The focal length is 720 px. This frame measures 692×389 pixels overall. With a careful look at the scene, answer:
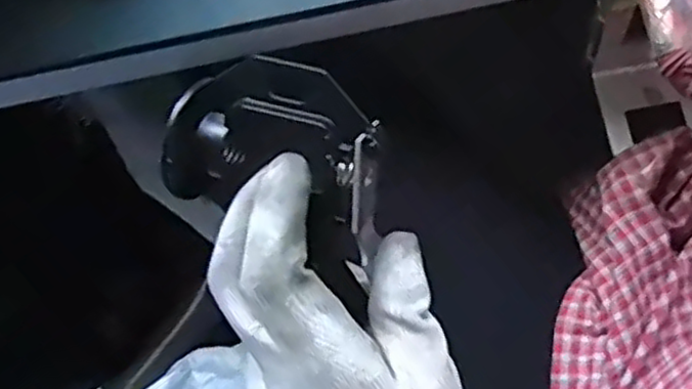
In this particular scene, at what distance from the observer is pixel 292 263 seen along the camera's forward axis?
240mm

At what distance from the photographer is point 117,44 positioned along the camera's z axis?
14.20 inches

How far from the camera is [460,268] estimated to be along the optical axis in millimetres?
472

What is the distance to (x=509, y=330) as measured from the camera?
0.47 meters

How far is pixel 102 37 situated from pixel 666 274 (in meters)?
0.32

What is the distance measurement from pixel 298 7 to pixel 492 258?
0.717 ft

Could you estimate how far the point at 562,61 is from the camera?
1.454ft

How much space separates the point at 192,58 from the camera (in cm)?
40.0

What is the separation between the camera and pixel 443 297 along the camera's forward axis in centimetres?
46.8

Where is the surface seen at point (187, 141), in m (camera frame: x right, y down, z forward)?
(-0.056, -0.020, 0.274)

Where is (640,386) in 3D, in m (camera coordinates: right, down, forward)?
(0.158, 0.102, 0.380)

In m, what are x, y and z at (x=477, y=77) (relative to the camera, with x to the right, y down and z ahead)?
(0.088, -0.077, 0.465)

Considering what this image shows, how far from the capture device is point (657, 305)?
39.1cm

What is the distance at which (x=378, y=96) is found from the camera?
467 millimetres

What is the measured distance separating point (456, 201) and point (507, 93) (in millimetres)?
79
